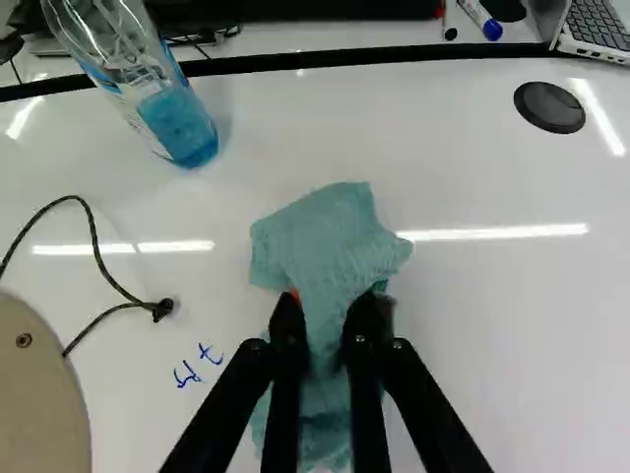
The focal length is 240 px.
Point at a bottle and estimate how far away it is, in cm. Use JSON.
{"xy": [183, 126], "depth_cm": 22.2}
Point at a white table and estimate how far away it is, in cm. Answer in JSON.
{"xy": [503, 346], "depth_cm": 19.4}
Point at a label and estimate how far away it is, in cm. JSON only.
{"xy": [130, 109], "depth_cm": 19.2}
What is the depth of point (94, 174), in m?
0.263
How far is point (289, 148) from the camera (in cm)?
27.1
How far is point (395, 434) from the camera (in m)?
0.175
